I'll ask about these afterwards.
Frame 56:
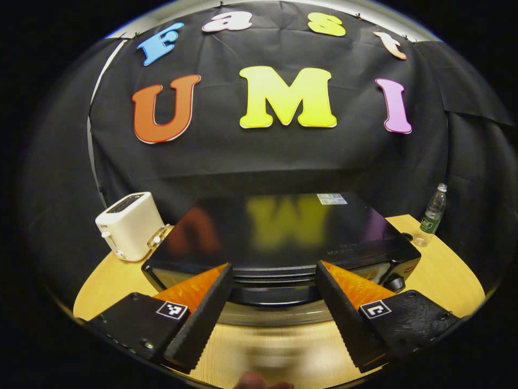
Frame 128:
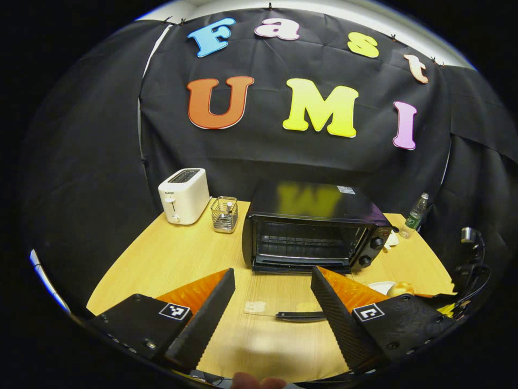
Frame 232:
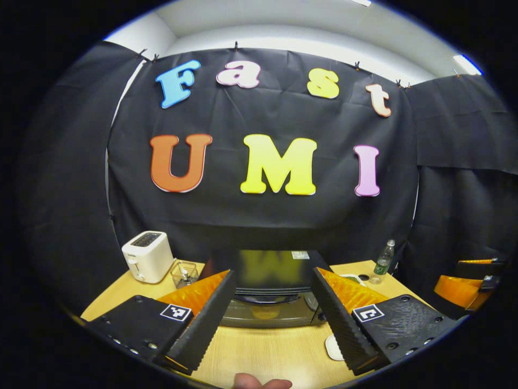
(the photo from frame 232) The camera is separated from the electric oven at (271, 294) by 30 centimetres.
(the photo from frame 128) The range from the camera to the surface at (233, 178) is 84 centimetres.
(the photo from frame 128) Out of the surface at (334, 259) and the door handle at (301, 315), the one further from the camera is the surface at (334, 259).
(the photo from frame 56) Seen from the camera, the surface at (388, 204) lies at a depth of 64 centimetres.
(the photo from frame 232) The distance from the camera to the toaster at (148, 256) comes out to 47 centimetres.
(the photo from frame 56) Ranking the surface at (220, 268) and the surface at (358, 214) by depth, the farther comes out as the surface at (358, 214).
